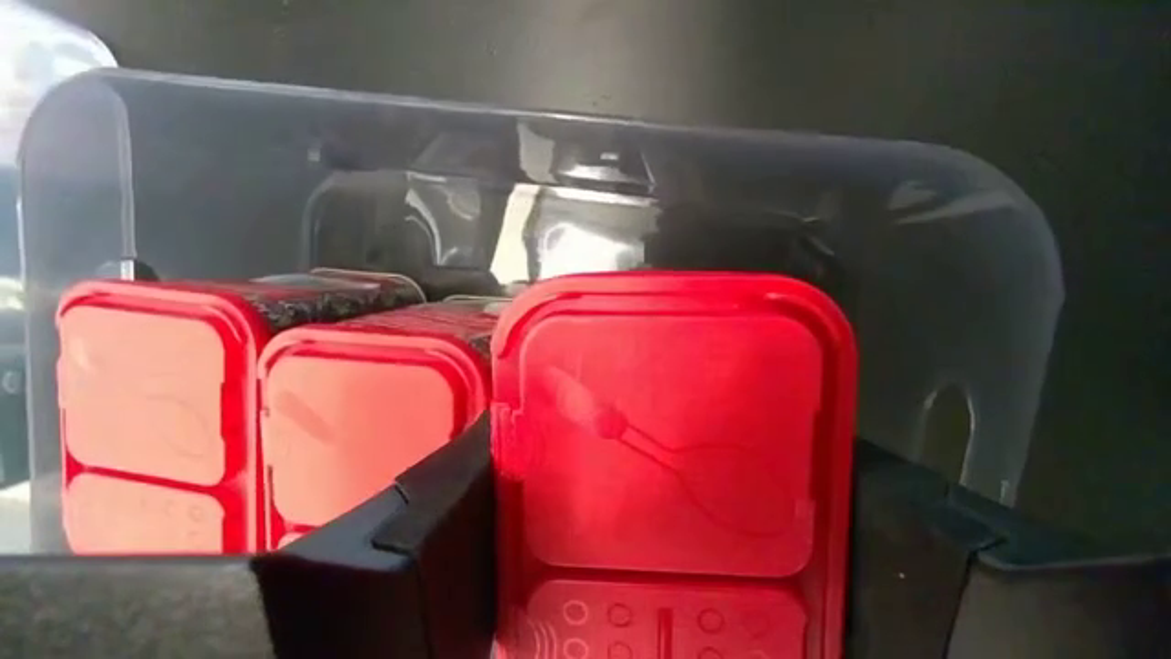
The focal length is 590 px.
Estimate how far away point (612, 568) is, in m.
0.08
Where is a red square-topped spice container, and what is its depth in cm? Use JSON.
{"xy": [668, 431], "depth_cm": 7.7}
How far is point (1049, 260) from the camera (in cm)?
16.3
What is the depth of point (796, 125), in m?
0.17
